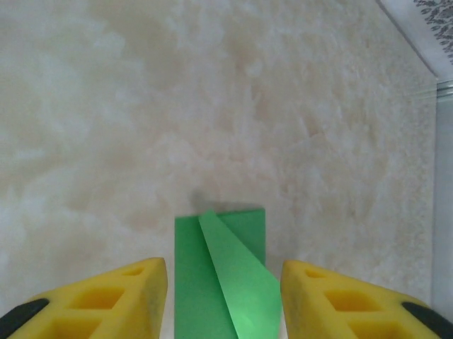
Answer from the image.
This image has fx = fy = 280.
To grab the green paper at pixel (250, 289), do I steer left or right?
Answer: My answer: right.
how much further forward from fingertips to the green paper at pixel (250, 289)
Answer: Approximately 3.7 in.
